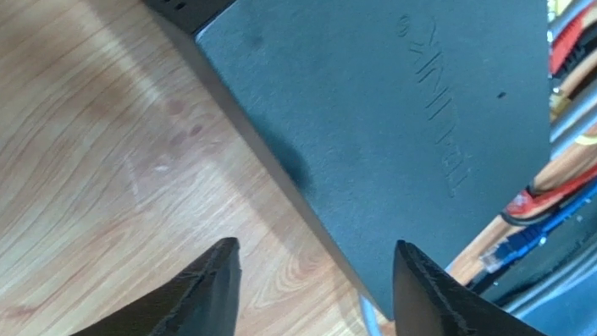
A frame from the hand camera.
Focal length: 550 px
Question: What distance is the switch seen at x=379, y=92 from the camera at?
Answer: 14.7 centimetres

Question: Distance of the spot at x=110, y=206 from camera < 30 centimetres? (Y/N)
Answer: Y

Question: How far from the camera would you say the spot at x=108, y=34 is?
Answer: 13.0 centimetres

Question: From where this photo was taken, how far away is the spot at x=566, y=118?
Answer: 26.1 centimetres

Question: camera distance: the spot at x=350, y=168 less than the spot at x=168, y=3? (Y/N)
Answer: N

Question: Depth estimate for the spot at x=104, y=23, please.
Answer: 12.8 centimetres

